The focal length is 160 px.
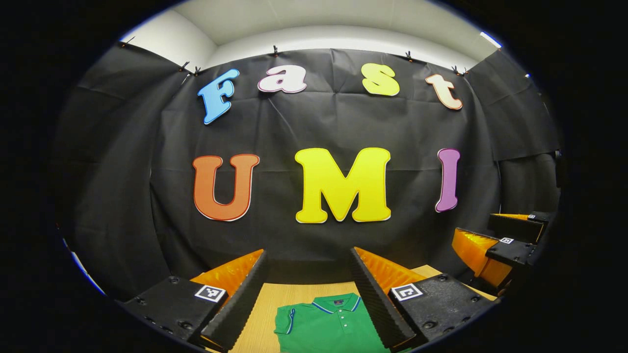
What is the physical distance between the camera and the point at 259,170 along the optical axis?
0.489m

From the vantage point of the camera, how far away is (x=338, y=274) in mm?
490

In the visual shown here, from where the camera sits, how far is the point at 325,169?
1.606 feet

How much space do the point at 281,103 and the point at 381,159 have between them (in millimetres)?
419

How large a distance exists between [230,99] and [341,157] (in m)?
0.510

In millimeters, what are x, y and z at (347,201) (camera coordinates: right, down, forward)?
(109, 84, 490)

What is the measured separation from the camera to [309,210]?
0.485 meters

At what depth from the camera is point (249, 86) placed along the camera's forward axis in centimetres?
49.2

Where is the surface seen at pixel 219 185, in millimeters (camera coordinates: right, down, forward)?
(-332, 27, 483)

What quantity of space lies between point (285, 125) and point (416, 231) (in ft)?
2.204

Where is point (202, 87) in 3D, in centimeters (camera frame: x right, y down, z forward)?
(-51.0, -47.7, 47.0)

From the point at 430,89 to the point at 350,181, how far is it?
709 millimetres

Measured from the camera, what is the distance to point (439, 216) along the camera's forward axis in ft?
1.571

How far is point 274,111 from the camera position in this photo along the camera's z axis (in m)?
0.499

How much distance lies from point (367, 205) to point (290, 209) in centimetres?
25.2

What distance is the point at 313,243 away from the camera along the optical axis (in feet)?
1.591

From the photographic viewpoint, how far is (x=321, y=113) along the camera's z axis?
49.8cm

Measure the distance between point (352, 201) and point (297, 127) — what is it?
0.330 meters
